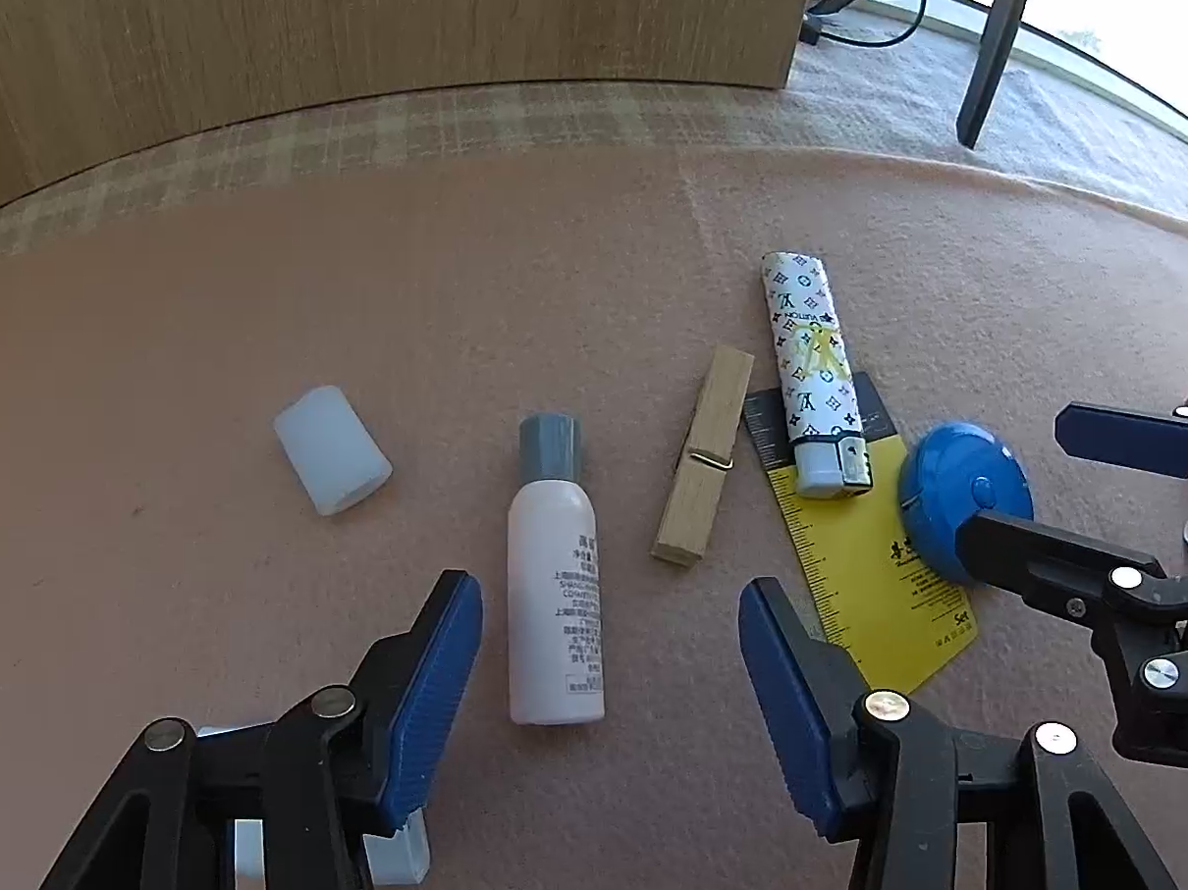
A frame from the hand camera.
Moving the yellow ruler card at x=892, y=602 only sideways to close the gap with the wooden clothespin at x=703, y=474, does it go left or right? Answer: left
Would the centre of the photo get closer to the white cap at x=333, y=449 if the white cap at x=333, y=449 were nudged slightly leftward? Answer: no
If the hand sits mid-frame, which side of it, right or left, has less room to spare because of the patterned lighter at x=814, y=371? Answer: right
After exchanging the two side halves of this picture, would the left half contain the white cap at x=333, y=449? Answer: no
